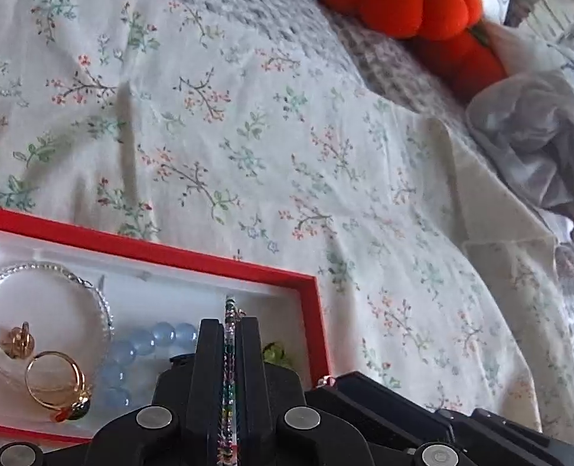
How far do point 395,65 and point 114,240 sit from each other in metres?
0.65

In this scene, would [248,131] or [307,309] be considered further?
[248,131]

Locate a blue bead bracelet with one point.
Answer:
[168, 338]

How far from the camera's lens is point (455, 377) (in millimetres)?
367

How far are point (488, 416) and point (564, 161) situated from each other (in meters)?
0.66

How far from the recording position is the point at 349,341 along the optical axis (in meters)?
0.31

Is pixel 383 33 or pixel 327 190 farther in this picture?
pixel 383 33

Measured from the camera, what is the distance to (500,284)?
50.1 cm

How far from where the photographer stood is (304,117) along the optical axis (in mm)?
446

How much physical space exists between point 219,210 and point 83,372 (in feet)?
0.53

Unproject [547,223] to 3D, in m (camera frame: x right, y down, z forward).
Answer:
(0.408, -0.009, 0.592)

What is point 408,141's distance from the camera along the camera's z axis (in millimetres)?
545

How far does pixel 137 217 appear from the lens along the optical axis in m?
0.26

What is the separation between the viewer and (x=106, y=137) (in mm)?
286

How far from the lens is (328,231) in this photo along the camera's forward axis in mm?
364

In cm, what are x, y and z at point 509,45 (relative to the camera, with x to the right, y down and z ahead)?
(48.0, -38.2, 76.7)

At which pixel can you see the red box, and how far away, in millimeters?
(138, 245), 188 millimeters

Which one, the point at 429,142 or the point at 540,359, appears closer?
the point at 540,359

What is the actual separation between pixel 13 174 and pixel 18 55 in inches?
5.21
